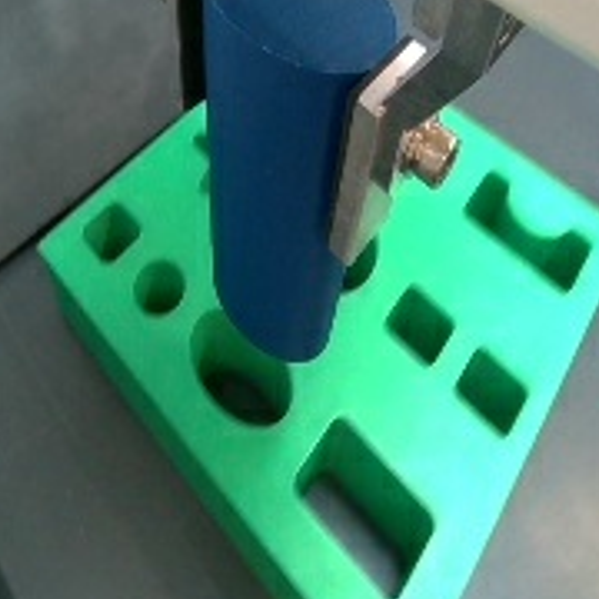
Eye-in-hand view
The estimated distance from the surface at (504, 181) to the surface at (454, 38) is 23.6 cm.
Seen from the camera, the surface at (407, 221) lies at a depth of 29.4 cm.
The camera is separated from the surface at (164, 424) by 24.1 cm.
The surface at (454, 38) appears at a camera distance of 10.1 cm.
The vector from the surface at (134, 304) to the surface at (407, 221) has a length of 15.1 cm.
